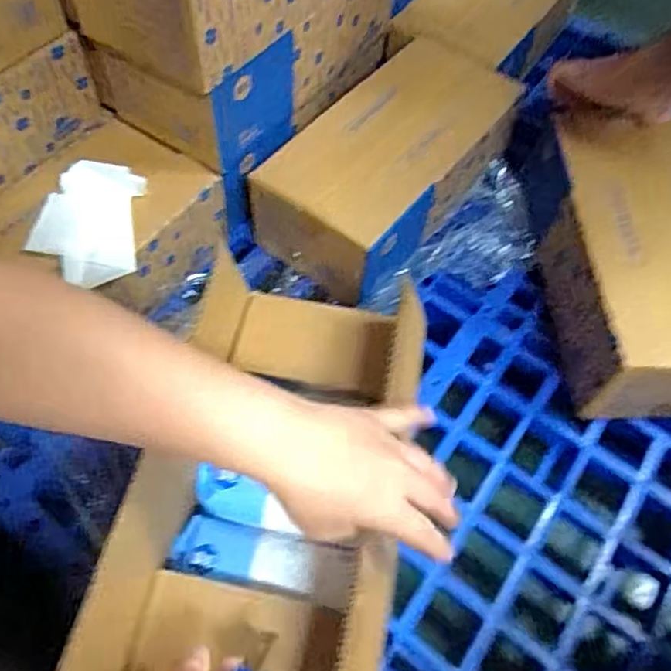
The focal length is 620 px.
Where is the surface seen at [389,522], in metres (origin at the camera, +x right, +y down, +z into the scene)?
(0.031, 0.110, 0.386)

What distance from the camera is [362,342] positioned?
1.905 ft

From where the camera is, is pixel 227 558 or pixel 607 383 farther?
pixel 607 383

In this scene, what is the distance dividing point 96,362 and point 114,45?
419 millimetres

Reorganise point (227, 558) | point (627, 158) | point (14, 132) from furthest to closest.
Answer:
point (627, 158) → point (14, 132) → point (227, 558)

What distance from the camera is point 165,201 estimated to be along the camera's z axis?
2.108 ft

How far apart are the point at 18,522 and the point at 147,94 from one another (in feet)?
1.438

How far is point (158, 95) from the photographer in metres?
0.610

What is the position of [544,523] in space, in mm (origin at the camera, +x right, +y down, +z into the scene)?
(195, 174, 616)

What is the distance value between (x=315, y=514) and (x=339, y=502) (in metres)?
0.017

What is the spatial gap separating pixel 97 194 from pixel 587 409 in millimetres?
549

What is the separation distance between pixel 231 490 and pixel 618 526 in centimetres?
37.0

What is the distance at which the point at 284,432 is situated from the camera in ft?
1.197

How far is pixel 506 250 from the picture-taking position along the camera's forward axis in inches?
29.81

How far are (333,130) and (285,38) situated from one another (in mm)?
124

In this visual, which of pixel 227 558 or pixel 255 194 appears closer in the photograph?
pixel 227 558

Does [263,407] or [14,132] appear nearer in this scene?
[263,407]

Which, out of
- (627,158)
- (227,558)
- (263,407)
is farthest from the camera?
(627,158)

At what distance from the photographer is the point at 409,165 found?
0.663m

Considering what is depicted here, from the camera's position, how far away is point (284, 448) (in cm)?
36.5

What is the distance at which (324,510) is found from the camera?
1.247ft

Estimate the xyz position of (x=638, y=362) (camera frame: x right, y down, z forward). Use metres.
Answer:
(0.267, 0.021, 0.566)

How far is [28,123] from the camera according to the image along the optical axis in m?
0.604
